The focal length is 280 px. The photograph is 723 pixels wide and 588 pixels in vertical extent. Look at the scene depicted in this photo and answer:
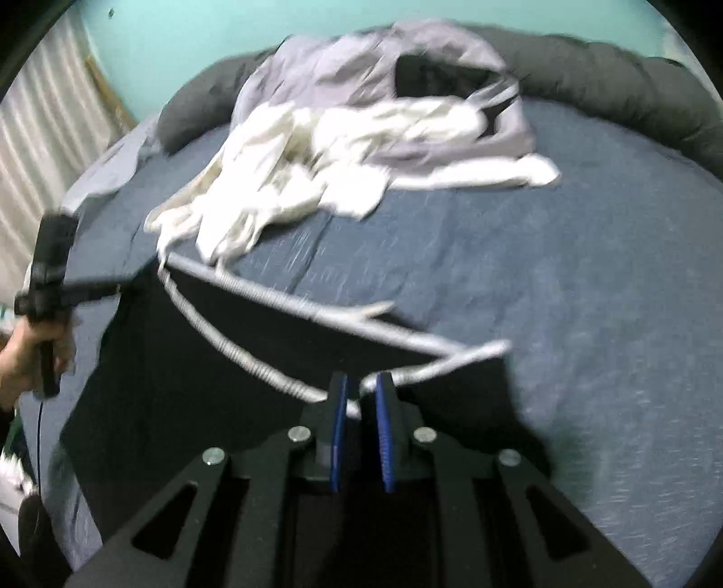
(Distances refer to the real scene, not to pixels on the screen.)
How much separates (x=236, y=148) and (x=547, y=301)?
33.3 centimetres

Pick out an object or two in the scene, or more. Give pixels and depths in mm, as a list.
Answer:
- black garment (190,384): 173 mm

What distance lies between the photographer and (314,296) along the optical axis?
0.206m

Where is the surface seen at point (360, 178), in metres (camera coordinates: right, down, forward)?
(0.000, -0.134, 0.260)

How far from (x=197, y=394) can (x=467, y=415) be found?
17.9 cm

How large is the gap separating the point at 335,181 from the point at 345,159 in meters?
0.037

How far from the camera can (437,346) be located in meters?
0.164

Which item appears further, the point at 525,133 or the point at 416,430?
the point at 525,133

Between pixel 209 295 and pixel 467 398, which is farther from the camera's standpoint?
pixel 209 295

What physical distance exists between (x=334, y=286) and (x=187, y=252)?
21.6 cm

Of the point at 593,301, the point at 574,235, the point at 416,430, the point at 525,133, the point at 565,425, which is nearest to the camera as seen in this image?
the point at 416,430

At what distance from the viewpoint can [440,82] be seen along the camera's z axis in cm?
27.3

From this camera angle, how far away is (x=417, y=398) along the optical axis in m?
0.149

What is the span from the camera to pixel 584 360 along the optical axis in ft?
0.435

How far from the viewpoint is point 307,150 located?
10.52 inches

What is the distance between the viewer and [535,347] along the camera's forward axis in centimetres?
14.8

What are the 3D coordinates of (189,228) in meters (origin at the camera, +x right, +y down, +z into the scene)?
(-0.226, -0.109, 0.304)

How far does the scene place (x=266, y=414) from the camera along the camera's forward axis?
15.6cm
